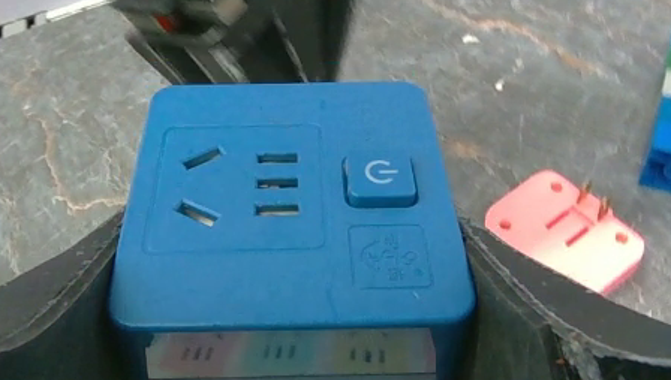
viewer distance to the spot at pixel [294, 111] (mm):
125
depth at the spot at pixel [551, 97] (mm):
396
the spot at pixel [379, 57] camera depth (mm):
436
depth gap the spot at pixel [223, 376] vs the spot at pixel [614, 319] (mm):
23
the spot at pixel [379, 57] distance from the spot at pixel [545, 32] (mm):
111
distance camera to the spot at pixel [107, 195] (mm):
396
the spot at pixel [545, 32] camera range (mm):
430
